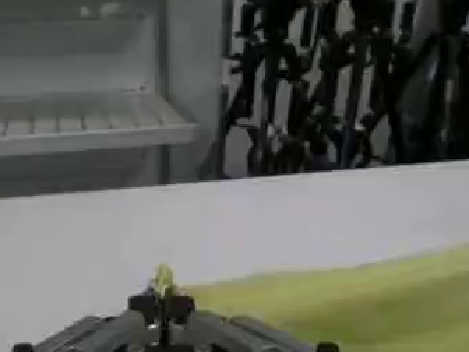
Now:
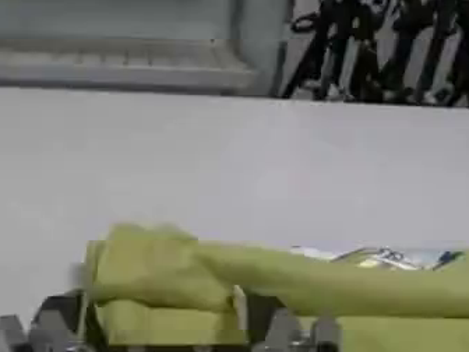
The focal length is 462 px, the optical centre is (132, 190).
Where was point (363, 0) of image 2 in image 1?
[287, 40]
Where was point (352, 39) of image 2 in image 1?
[283, 81]
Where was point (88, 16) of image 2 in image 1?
[7, 75]
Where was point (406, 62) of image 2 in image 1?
[334, 96]
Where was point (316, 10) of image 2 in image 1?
[241, 51]
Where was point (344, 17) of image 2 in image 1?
[270, 57]
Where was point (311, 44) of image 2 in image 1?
[241, 84]
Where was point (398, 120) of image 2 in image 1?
[374, 192]
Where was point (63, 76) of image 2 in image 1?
out of view
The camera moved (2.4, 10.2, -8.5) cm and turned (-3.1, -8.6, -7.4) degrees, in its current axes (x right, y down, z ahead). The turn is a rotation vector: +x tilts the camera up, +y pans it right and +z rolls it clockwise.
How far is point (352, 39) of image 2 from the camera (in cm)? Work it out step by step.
In image 1: (283, 81)
Lens distortion: small
Corrected for the turn = (283, 81) rotated by (3.1, 8.6, 7.4) degrees = (383, 73)
Disparity in y = 73 - 39 = 34 px
Pixels from centre = 73 - 190 = -117 px
Depth = (focal length * move down - pixels from centre * move ahead) / disparity = (462 * 10.2 - (-117) * (-8.5)) / 34 = (4712.4 - 994.5) / 34 = 3717.9 / 34 = 109.4 cm
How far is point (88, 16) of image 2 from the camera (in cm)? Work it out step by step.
In image 1: (7, 75)
Lens distortion: small
Corrected for the turn = (7, 75) rotated by (3.1, 8.6, 7.4) degrees = (95, 41)
Disparity in y = 41 - 16 = 25 px
Pixels from centre = 41 - 190 = -149 px
Depth = (focal length * move down - pixels from centre * move ahead) / disparity = (462 * 10.2 - (-149) * (-8.5)) / 25 = (4712.4 - 1266.5) / 25 = 3445.9 / 25 = 137.8 cm
